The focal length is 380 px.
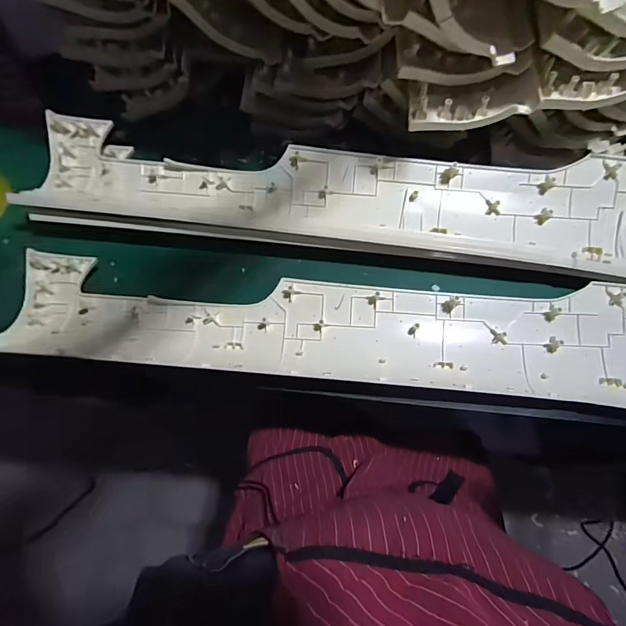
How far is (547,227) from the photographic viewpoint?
0.452 meters

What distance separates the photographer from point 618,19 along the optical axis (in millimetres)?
355

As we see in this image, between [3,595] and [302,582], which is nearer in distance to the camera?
[302,582]

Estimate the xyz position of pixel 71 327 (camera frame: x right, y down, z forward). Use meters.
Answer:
(-0.279, 0.020, 0.480)

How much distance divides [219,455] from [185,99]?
2.712ft

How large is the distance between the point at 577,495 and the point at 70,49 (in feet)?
5.131

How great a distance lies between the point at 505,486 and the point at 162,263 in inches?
46.03

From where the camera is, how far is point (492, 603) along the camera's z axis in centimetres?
21.4

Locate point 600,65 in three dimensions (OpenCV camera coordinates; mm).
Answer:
(296, -251, 371)

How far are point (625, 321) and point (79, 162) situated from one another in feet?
2.348

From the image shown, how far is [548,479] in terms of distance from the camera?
3.602ft

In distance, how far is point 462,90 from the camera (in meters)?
0.439

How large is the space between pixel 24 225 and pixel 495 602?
65.0cm

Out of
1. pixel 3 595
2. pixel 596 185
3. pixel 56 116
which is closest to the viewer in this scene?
pixel 596 185

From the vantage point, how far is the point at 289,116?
0.532 metres

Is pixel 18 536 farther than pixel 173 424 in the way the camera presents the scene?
No

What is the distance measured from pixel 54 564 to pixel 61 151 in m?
0.822

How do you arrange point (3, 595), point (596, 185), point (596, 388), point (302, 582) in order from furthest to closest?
point (3, 595), point (596, 185), point (596, 388), point (302, 582)

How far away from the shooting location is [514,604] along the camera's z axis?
0.711 feet

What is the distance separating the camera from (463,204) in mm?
468

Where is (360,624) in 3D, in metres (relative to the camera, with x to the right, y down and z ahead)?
(0.027, 0.170, 0.193)

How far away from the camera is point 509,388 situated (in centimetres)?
38.7
